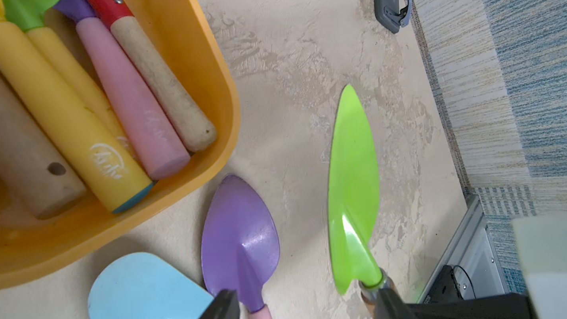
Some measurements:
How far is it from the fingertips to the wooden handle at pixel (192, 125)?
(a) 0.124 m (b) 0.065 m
a

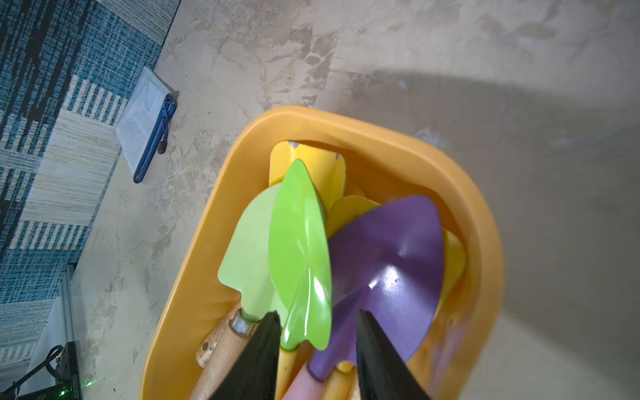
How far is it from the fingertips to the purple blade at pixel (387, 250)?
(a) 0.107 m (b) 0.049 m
b

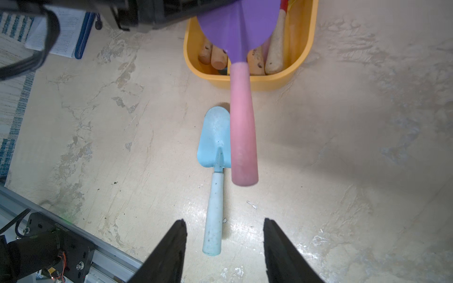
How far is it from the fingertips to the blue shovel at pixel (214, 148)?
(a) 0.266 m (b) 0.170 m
b

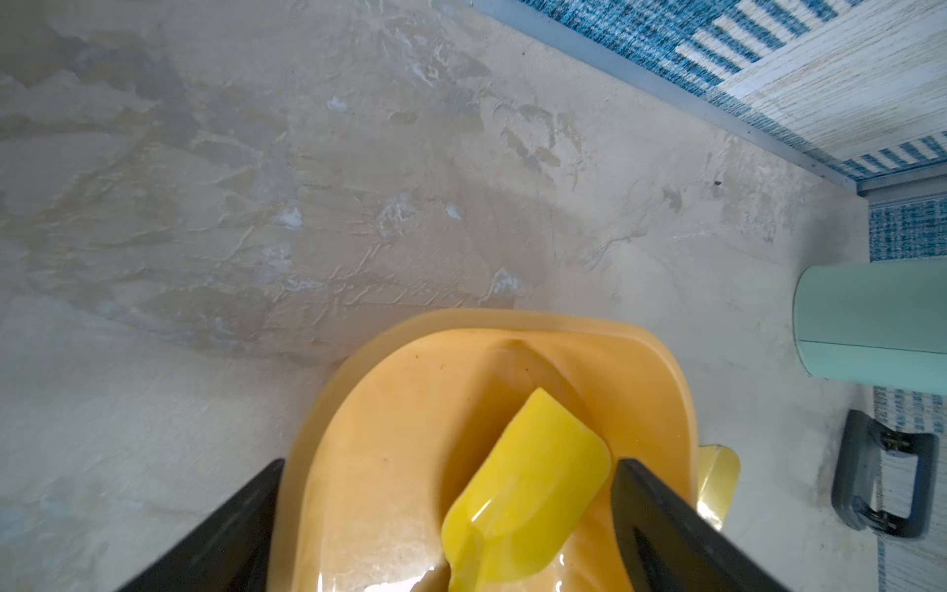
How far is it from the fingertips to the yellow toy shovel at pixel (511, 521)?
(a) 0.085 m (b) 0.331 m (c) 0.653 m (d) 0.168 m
a

